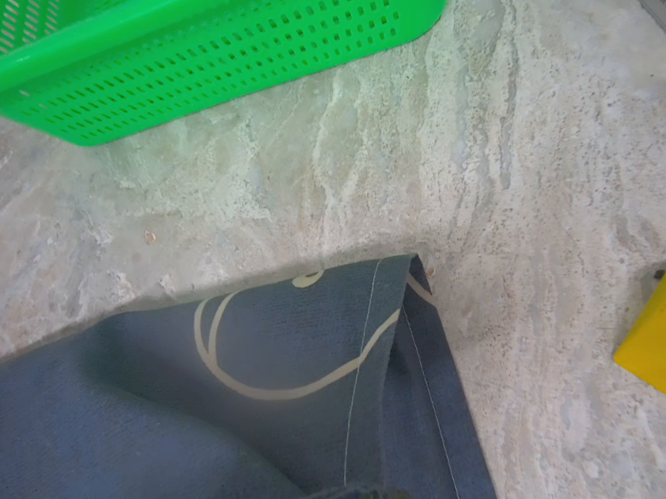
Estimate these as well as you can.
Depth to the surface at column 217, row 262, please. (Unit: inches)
10.6 in.

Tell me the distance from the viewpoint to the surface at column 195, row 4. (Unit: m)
0.198 m.

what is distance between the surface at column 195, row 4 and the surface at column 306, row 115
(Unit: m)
0.095 m.

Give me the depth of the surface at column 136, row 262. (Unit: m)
0.296 m.

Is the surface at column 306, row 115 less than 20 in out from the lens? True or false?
True.

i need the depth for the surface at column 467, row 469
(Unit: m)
0.177 m.

